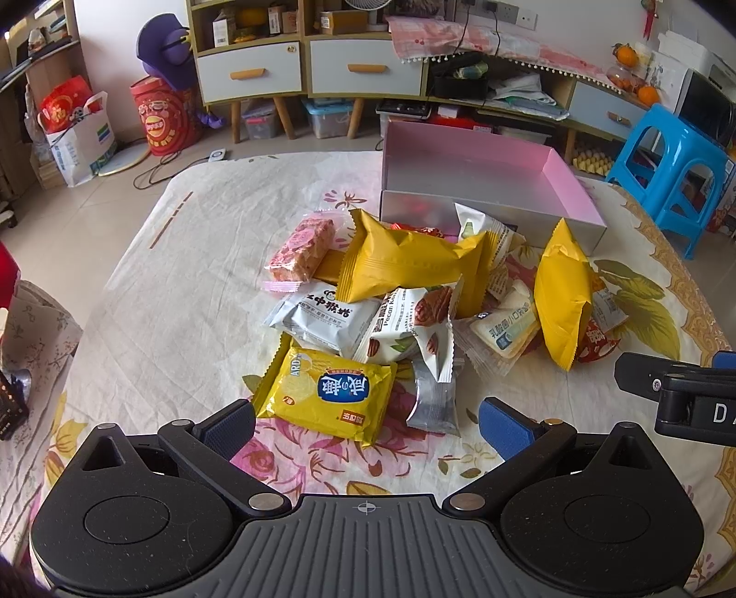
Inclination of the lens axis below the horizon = 51°
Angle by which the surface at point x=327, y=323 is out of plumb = 88°
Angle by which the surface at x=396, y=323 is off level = 40°
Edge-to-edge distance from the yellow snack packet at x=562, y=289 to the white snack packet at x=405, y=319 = 2.4 inches
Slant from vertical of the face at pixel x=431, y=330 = 57°
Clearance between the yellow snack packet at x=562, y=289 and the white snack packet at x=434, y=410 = 2.5 inches
